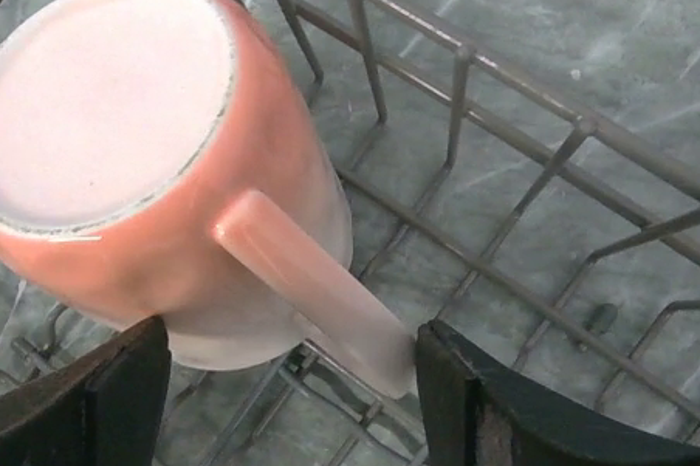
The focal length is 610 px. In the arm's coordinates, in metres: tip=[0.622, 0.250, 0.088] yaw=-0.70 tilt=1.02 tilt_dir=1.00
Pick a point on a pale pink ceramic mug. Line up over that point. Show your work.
Pale pink ceramic mug: at (143, 171)
Spot straight below the gripper: (302, 324)
Gap right in the image ≈ -0.022 m
Gap up in the image ≈ 0.030 m
Image right, in the arm's axes = (cos(yaw), sin(yaw)) = (cos(-0.70), sin(-0.70)) = (0.765, -0.644)
Image up, in the arm's axes = (-sin(yaw), cos(yaw)) = (0.644, 0.765)
Move = gap right × image right + gap up × image up = -0.022 × (0.765, -0.644) + 0.030 × (0.644, 0.765) = (0.002, 0.037) m
Target = tip + move = (0.622, 0.250) + (0.002, 0.037) = (0.624, 0.287) m
Length of the move = √(0.002² + 0.037²) = 0.037 m
Lined up to begin with (within 0.02 m)? 0.037 ≥ 0.02, so no
